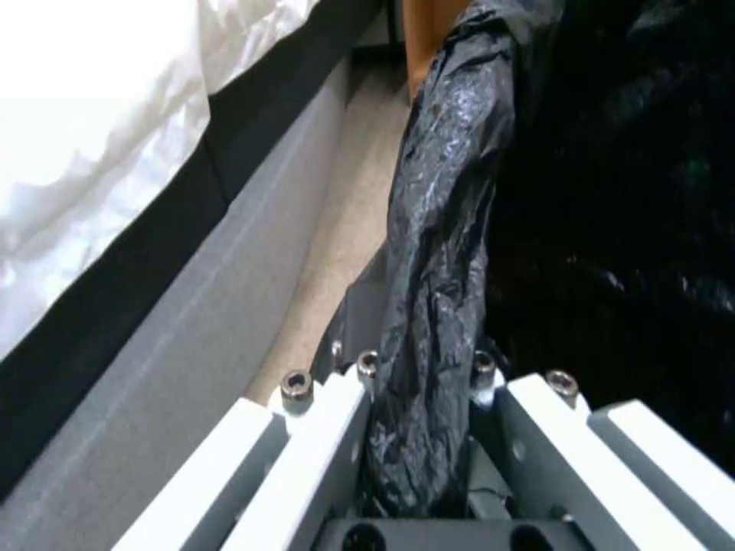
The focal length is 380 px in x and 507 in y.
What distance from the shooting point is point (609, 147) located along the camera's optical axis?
0.178 m

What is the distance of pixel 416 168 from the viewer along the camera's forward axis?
0.356 feet

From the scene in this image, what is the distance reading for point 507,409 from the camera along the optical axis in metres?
0.089

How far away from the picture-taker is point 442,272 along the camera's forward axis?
0.101 m

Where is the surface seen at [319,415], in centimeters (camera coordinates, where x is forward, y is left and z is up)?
(8.3, 1.1, -2.4)

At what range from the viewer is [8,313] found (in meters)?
0.271

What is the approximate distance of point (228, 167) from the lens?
0.539m

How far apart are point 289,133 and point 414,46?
53.9cm

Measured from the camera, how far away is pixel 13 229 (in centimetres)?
26.2

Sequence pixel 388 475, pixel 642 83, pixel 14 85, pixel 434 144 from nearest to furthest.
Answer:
pixel 388 475
pixel 434 144
pixel 642 83
pixel 14 85

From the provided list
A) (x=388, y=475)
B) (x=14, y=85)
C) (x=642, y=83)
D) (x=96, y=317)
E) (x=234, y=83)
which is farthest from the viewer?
(x=234, y=83)

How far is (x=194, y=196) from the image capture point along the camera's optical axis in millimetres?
477

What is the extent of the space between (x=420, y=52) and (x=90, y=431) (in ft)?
3.462

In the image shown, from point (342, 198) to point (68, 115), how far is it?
629mm

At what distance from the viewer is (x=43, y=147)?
10.48 inches

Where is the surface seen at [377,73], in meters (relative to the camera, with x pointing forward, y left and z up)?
(1.355, -0.038, 0.553)

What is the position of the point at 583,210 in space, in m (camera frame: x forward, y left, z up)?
(0.195, -0.114, 0.025)

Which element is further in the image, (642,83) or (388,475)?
(642,83)

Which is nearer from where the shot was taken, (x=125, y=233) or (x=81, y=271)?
(x=81, y=271)

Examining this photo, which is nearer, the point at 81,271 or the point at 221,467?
the point at 221,467

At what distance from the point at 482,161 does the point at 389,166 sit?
842 mm

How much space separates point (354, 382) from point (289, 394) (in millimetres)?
16
